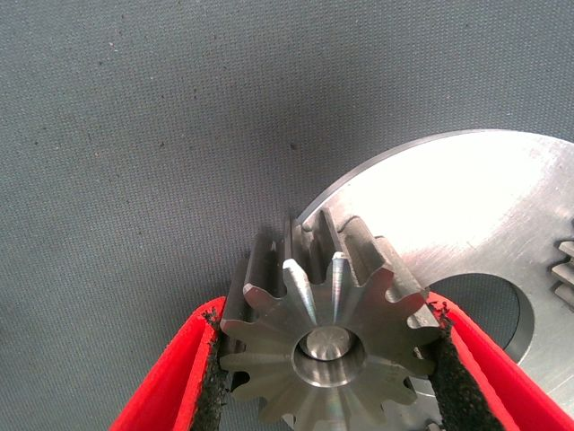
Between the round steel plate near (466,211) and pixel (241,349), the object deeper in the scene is the round steel plate near (466,211).
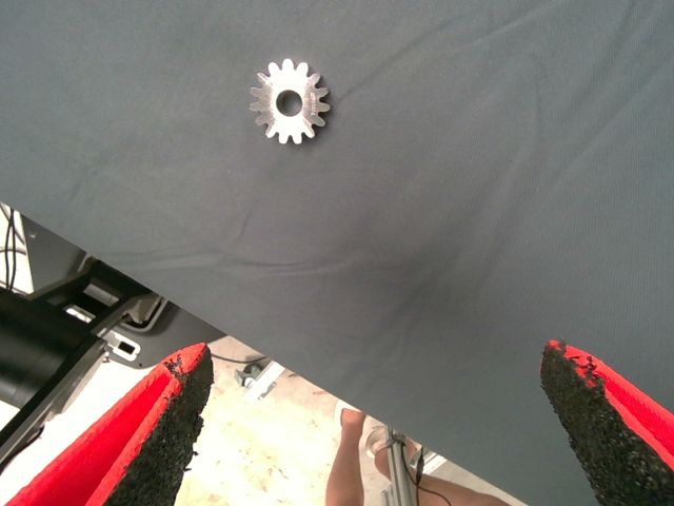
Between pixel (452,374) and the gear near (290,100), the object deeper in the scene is pixel (452,374).
